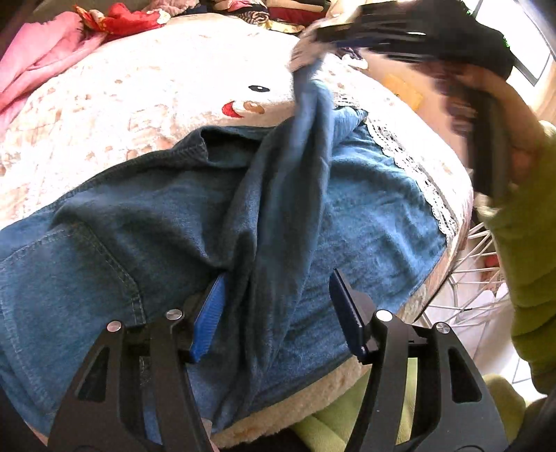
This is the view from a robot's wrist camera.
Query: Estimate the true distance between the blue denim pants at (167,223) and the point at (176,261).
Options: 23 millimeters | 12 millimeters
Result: 23 millimeters
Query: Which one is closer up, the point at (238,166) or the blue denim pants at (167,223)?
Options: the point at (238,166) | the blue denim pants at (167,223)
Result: the blue denim pants at (167,223)
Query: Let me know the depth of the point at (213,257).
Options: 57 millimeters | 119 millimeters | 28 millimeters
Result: 119 millimeters
